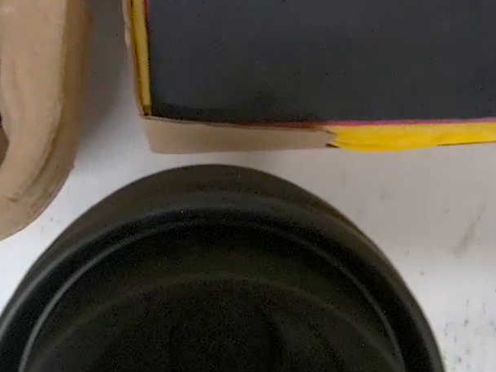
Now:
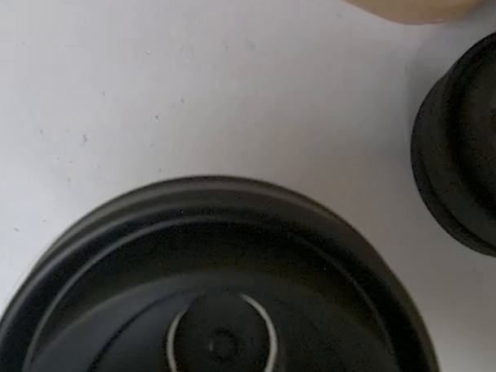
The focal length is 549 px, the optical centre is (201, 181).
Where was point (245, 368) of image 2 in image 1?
moved
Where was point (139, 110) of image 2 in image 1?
out of view
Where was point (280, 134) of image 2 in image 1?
out of view
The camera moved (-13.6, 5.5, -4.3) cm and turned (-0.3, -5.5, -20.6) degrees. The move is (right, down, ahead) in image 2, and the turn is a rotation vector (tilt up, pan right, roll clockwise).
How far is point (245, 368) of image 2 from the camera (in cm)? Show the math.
In image 1: it moved, so can't triangulate
Depth ≈ 8.6 cm
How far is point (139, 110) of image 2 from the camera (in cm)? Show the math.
In image 1: out of view, so can't triangulate
Depth ≈ 25.7 cm
